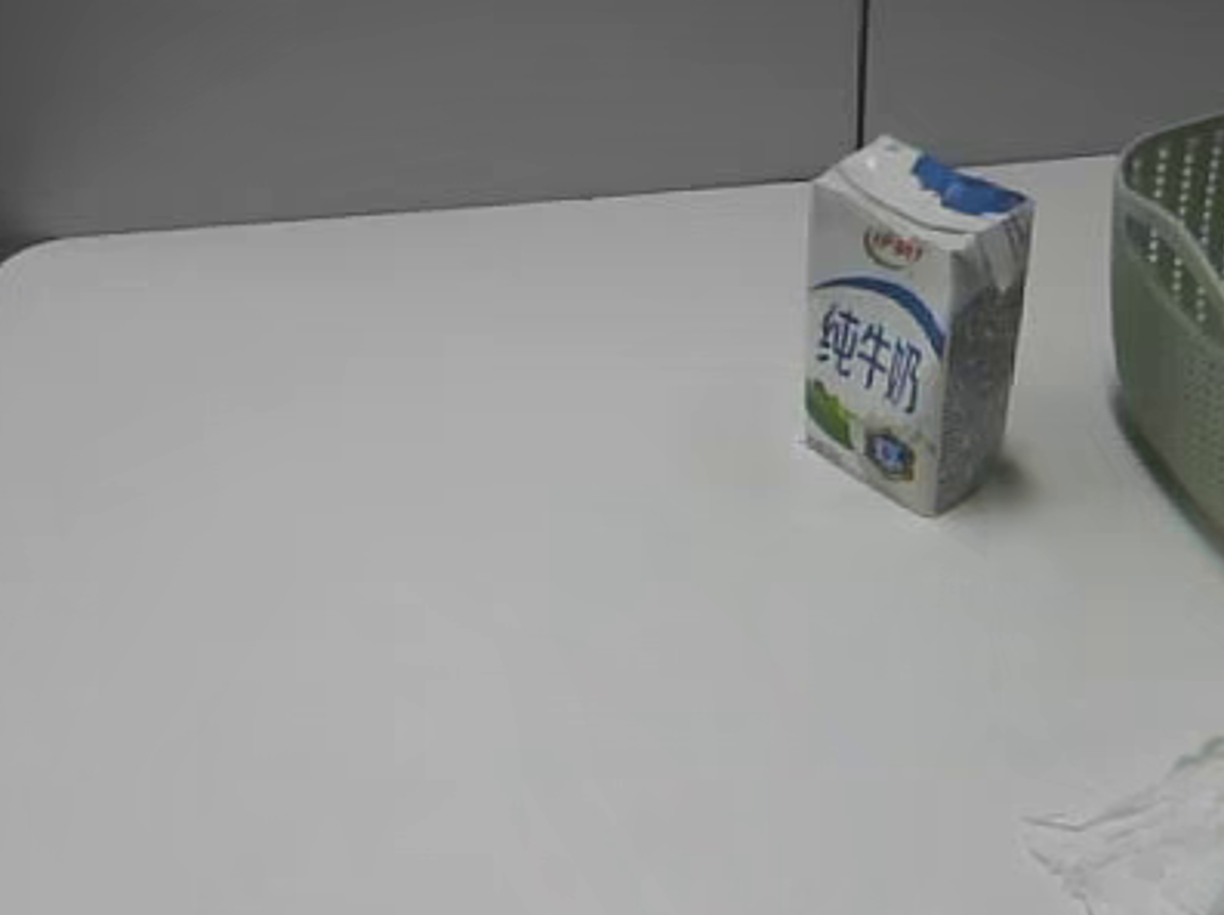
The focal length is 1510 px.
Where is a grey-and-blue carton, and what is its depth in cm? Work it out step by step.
Position in the image: (920, 334)
Endpoints: (890, 496), (926, 156)
Span in pixels = sqrt((926 - 890)^2 + (496 - 156)^2) = 342 px
Physical span: about 10.7 cm
Depth = focal length * physical span / span in pixels = 1510 * 10.7 / 342 = 47.2 cm
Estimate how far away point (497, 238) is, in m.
0.64
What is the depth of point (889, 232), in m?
0.46
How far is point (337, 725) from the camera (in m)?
0.45
